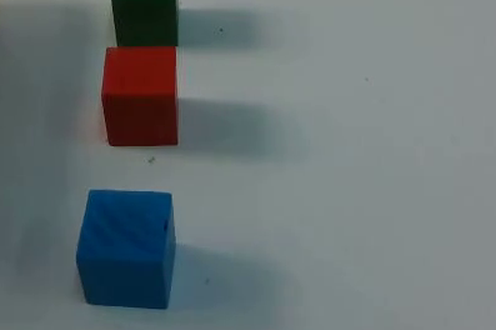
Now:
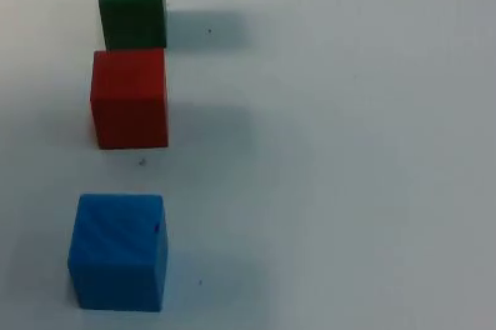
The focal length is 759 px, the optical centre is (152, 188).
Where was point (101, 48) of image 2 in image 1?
[113, 44]
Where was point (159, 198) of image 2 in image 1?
[168, 195]
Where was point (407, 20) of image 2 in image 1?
[421, 23]
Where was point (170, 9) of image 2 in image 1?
[183, 7]
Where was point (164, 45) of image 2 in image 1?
[176, 43]
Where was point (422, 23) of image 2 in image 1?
[436, 25]
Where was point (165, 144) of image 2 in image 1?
[175, 142]
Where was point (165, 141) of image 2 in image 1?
[175, 139]
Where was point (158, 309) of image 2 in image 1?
[164, 306]
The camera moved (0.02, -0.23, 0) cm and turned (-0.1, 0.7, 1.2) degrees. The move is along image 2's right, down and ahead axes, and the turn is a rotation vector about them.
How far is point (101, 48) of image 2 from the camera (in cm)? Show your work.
In image 1: (113, 44)
Lens distortion: small
Without the rotation = (113, 44) rotated by (0.1, -0.7, -1.2) degrees = (101, 43)
Shift in y = 43 - 48 = -5 px, too small to triangulate
Depth by eye ~ 61.6 cm
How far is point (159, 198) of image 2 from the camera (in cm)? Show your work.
In image 1: (168, 195)
Lens distortion: small
Without the rotation = (168, 195) rotated by (0.1, -0.7, -1.2) degrees = (159, 193)
Shift in y = 193 - 198 = -5 px, too small to triangulate
Depth by eye ~ 43.7 cm
